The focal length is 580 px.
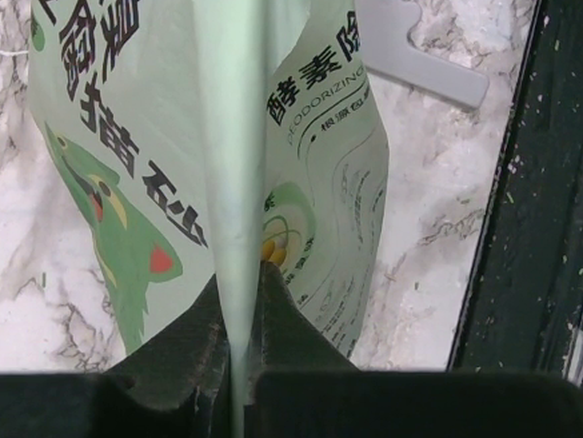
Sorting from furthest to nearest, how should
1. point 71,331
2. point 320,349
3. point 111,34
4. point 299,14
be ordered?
point 71,331
point 111,34
point 299,14
point 320,349

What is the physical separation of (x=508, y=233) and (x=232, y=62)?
0.281 m

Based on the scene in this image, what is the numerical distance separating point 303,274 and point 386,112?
193mm

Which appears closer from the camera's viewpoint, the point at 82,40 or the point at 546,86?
the point at 82,40

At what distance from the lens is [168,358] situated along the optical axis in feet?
0.278

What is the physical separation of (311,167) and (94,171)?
0.258 ft

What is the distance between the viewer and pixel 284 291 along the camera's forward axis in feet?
0.393

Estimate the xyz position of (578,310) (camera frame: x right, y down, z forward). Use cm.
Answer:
(16.8, 5.3, 34.2)

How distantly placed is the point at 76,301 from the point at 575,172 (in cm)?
30.7

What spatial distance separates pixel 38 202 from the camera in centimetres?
34.5

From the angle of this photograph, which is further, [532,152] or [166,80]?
[532,152]

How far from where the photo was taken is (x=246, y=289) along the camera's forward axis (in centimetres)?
10.9

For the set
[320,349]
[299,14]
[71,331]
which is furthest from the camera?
[71,331]

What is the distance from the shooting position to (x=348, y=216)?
8.58 inches

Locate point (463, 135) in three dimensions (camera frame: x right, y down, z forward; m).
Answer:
(0.103, -0.050, 0.347)

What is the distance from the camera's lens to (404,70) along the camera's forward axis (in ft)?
1.131

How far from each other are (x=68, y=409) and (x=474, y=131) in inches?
13.52

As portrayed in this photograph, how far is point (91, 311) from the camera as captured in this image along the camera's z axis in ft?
1.122

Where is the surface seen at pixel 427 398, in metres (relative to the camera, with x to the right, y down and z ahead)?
(0.008, 0.010, 0.034)

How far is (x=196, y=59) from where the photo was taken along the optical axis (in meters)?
0.110

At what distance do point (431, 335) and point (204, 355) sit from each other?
27.7 centimetres

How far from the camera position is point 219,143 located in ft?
0.348

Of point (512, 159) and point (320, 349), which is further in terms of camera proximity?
point (512, 159)
